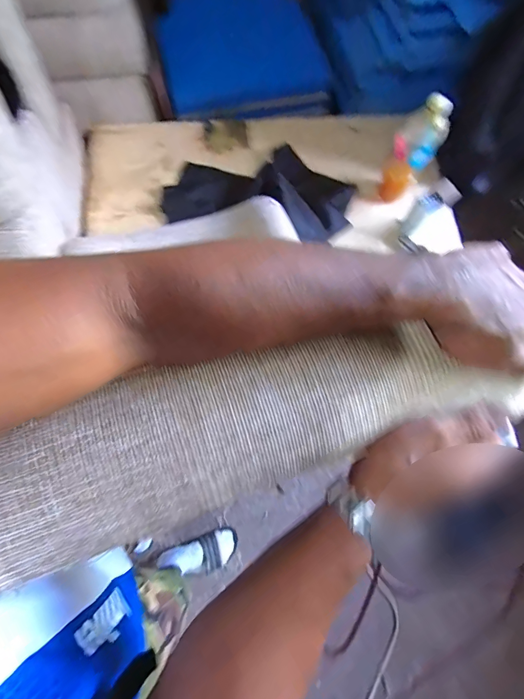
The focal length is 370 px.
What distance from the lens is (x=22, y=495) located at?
0.770 ft

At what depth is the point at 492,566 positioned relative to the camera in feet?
3.50

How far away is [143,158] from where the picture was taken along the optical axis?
3.204 ft

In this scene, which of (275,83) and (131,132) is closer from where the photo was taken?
(131,132)

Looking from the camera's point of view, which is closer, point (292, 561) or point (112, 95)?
point (292, 561)

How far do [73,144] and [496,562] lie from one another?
158.9cm

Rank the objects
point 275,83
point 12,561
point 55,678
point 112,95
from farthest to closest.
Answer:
point 275,83 → point 112,95 → point 55,678 → point 12,561

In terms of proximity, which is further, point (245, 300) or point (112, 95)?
point (112, 95)

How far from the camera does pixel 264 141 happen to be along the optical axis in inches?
40.56

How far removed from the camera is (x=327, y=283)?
237mm

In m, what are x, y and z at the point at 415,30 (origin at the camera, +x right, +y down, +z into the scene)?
(0.350, -0.729, 0.841)

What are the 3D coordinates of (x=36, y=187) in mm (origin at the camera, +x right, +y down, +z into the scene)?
(-385, -276, 629)

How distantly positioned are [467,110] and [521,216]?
1.06 metres

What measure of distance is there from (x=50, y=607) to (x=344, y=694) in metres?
1.13

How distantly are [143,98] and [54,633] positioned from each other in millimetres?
1161

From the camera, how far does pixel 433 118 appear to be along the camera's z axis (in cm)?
76.8

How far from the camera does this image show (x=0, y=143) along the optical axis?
55.0cm

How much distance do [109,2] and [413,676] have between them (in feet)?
6.31

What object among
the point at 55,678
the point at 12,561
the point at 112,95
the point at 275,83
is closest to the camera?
the point at 12,561

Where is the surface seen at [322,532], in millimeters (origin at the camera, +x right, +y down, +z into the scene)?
(45, 137, 275)

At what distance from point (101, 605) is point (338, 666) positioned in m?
1.02

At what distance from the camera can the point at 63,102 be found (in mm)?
855

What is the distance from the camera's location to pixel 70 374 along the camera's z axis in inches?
7.98
